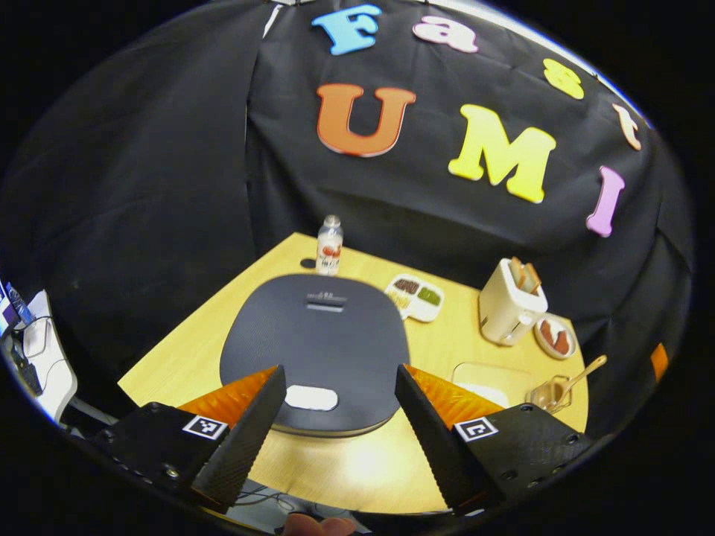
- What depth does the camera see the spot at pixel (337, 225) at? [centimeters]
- ~54.1 centimeters
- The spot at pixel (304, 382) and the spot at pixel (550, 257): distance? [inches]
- ~34.4 inches
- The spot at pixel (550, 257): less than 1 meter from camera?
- Yes
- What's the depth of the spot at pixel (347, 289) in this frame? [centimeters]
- ~31.8 centimeters
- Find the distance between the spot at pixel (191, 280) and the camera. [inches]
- ~30.2 inches
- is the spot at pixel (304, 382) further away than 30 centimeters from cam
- No
